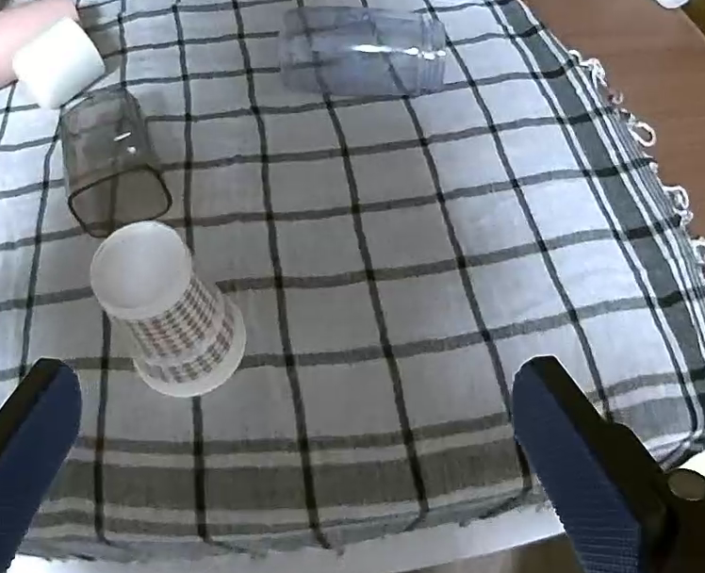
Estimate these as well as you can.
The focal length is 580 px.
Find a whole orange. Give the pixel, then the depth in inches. Can't see any whole orange.
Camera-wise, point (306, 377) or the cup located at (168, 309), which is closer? cup located at (168, 309)
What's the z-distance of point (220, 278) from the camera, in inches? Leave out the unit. 14.5
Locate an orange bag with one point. Can't see any orange bag.
